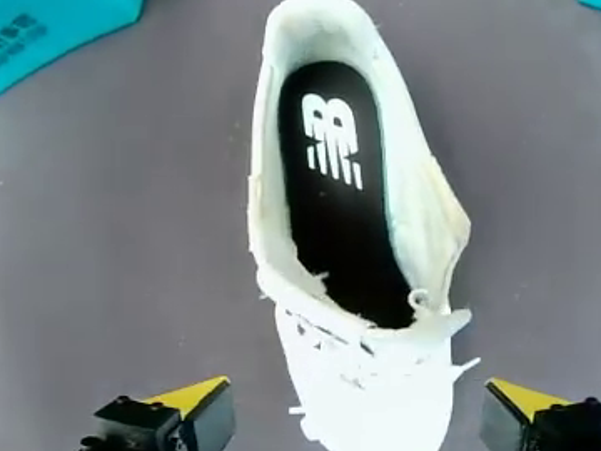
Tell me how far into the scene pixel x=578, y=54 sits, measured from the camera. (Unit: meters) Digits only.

0.205

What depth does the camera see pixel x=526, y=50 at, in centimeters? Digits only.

21.4

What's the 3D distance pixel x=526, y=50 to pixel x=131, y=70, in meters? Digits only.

0.332

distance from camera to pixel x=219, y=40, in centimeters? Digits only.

25.3

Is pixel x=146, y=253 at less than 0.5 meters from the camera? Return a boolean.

True

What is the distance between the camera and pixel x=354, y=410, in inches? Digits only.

6.7

